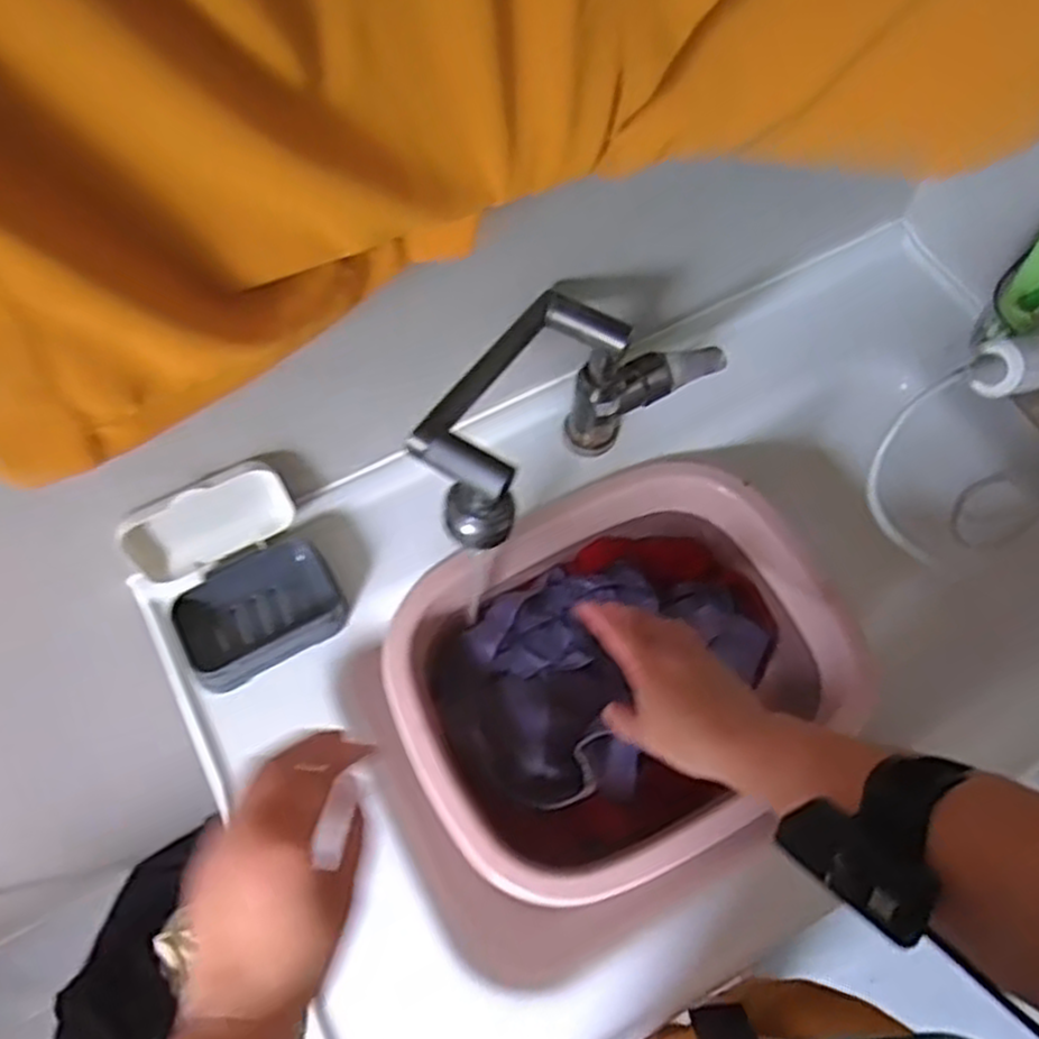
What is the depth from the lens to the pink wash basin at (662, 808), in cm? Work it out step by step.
Edges: (421, 790), (823, 580)
Actual size parallel to the image plane ~ 37.3 cm
Apparent size = sqrt((823 - 421)**2 + (790 - 580)**2) = 454 px
Focal length ~ 850 px
Depth = focal length * actual size / apparent size = 850 * 37.3 / 454 = 69.8 cm
